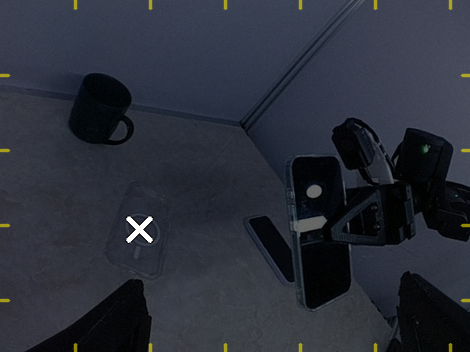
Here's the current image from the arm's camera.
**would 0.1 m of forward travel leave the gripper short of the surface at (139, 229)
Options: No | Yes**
Yes

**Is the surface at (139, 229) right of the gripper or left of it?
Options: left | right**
left

